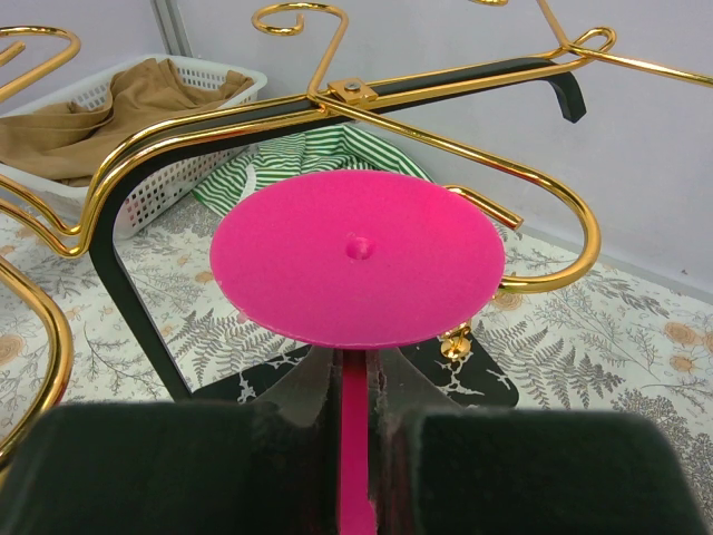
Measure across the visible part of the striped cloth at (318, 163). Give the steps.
Real size ≈ 28.7 cm
Edges: (200, 183), (400, 150)
Size in the image = sqrt((400 - 200)^2 + (183 - 150)^2) = 203 px
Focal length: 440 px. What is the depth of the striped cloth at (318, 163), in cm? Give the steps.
Distance from the camera = focal length * real size / size in the image = 440 * 28.7 / 203 = 62.2 cm
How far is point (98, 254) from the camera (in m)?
0.18
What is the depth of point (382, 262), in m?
0.11
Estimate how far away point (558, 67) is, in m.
0.23
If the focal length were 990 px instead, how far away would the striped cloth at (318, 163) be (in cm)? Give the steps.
Distance from the camera = focal length * real size / size in the image = 990 * 28.7 / 203 = 140.0 cm
